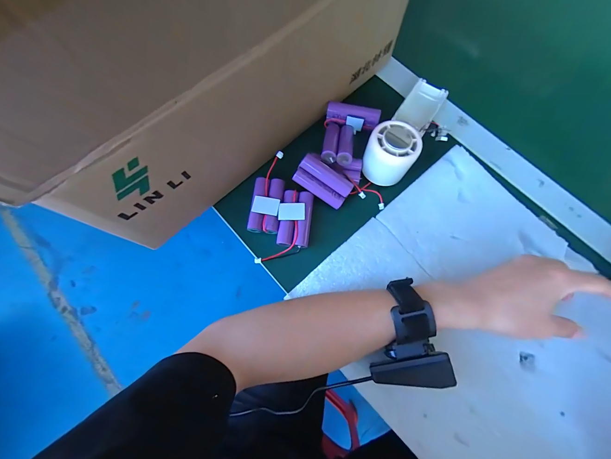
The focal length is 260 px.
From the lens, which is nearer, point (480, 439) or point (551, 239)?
point (480, 439)

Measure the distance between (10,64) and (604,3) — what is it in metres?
0.972

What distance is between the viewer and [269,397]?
1.493 feet

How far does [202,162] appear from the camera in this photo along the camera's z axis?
249 millimetres

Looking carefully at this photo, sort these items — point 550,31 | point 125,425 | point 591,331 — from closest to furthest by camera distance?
point 125,425, point 591,331, point 550,31

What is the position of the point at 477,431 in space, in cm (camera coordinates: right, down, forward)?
(16.3, 19.1, 25.0)

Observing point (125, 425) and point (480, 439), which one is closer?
point (125, 425)

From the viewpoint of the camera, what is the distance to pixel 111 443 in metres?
0.171

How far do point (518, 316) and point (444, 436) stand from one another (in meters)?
0.135

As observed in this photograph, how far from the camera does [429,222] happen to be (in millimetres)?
312

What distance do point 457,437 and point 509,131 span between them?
0.868 meters

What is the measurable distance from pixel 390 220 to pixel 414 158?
73 millimetres

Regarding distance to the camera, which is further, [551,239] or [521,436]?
[551,239]

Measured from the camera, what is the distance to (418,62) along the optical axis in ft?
2.719

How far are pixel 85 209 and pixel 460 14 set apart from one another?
3.208 ft

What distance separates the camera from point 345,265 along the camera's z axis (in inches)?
11.73

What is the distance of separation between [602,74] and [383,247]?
0.758 m

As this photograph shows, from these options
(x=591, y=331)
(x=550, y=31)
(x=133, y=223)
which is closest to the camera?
(x=133, y=223)

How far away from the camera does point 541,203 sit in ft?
1.073

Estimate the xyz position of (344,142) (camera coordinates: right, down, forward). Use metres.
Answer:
(0.048, -0.106, 0.324)

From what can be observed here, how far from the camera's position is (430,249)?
0.302 m

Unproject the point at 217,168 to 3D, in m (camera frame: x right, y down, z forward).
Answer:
(-0.093, -0.064, 0.278)

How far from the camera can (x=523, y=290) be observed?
0.741 ft
